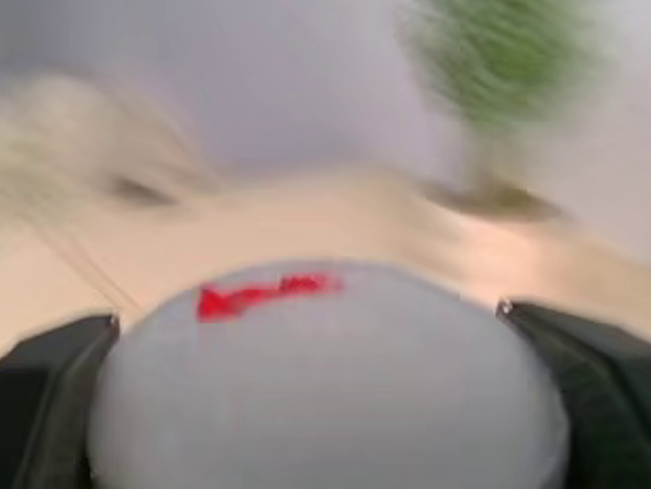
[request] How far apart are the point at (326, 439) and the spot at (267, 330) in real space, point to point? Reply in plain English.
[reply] 1.8 cm
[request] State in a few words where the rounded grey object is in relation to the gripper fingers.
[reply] between the two gripper fingers
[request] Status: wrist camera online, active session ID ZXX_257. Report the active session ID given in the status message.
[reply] The active session ID is ZXX_257.
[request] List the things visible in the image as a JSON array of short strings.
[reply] ["rounded grey object", "red mark", "dark gripper fingers", "green plant", "light tan surface", "pale wall", "blurry beige shape"]
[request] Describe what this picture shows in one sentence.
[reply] A blurry close-up shows a rounded grey object with a red mark between two dark gripper fingers, with a light tan surface and a green plant behind it.
